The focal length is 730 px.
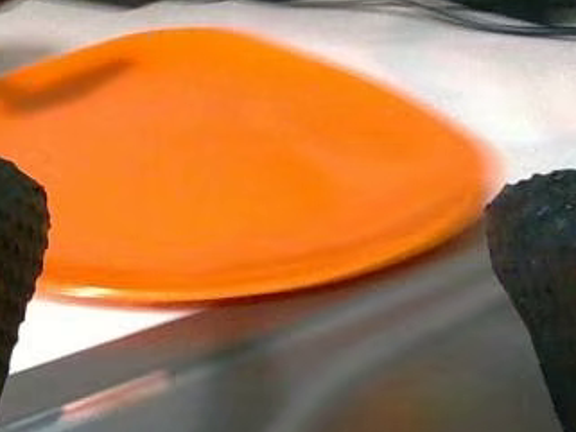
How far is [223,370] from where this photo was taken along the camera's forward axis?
0.184m

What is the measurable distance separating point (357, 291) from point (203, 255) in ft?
0.156

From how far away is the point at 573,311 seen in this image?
0.280 feet

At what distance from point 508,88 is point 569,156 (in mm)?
74

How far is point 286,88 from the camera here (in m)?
0.335

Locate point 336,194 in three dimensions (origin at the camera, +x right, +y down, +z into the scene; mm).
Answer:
(16, -8, 254)

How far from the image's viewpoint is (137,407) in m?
0.172

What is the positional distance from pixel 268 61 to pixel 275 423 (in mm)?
218

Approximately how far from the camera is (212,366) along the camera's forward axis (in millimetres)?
185

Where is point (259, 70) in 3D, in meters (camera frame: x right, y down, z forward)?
(-0.015, -0.072, 0.350)

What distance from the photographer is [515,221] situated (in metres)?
0.097

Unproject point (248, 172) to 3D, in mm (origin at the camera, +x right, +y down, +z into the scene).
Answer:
(-16, -17, 274)

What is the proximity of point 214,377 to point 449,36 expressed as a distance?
1.042 feet

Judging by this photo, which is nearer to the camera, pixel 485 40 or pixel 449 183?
pixel 449 183

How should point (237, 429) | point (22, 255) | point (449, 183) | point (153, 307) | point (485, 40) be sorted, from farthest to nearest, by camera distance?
point (485, 40) > point (449, 183) > point (153, 307) > point (237, 429) > point (22, 255)

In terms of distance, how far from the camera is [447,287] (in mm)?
220

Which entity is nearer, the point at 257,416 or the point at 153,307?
the point at 257,416

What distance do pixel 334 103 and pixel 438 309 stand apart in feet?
0.422

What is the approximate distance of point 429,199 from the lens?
237 millimetres

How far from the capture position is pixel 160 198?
0.256 meters

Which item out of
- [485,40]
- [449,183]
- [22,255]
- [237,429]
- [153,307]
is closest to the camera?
[22,255]

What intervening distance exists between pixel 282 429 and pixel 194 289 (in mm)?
47

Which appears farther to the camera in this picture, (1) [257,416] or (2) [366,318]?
(2) [366,318]
